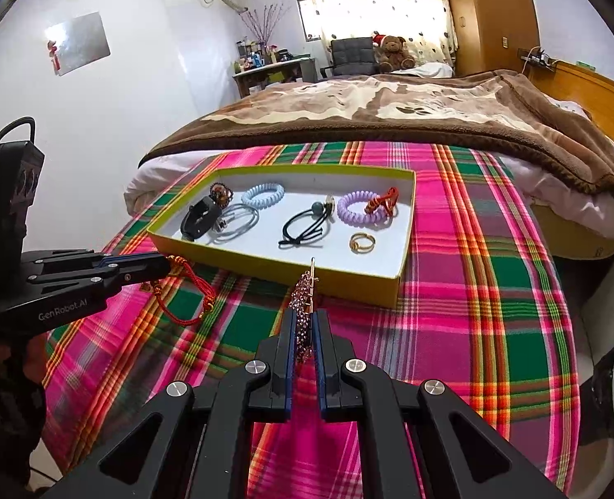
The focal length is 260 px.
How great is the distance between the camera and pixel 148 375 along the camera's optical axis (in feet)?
0.517

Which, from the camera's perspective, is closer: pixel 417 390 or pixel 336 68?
pixel 417 390

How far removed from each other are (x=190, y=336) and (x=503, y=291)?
0.254 metres

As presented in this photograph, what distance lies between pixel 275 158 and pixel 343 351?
382 mm

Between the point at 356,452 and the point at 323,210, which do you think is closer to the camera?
the point at 356,452

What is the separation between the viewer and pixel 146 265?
15.6cm

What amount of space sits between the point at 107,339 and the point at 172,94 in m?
1.923

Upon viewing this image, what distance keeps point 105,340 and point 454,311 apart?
31.8 cm

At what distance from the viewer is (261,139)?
590mm

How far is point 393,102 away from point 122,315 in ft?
3.420

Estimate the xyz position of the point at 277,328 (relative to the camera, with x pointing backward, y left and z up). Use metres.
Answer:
(-0.178, 0.021, -0.057)

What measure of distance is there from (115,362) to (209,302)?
11.7 cm

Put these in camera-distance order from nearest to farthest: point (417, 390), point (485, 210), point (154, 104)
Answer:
1. point (417, 390)
2. point (485, 210)
3. point (154, 104)

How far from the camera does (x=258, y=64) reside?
6.647 ft

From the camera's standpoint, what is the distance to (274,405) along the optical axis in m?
0.063

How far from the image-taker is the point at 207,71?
169.7cm

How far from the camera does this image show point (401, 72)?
173.3 centimetres

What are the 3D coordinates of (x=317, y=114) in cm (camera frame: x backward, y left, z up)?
(-77.8, -3.7, 45.8)

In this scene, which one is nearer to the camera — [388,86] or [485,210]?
[485,210]

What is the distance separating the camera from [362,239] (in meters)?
0.225

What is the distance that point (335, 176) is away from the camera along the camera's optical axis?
0.932 ft

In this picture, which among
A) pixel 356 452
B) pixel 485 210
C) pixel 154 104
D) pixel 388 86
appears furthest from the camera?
pixel 154 104

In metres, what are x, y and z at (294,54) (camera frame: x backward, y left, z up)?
(-2.095, 0.116, 2.052)
